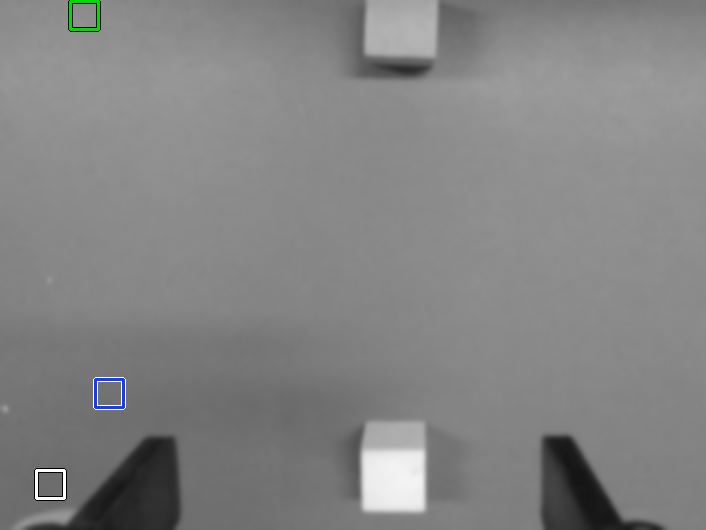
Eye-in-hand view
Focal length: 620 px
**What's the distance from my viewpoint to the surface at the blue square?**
About 65.7cm.

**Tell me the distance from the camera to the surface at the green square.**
About 59.2cm.

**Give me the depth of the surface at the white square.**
About 68.2cm.

